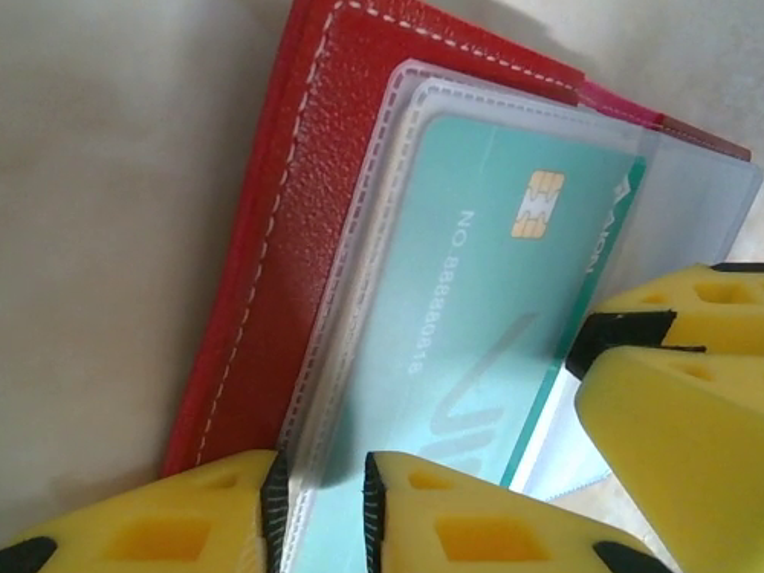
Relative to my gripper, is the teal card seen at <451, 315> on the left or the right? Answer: Right.
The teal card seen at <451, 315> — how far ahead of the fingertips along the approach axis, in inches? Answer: 0.5 in.
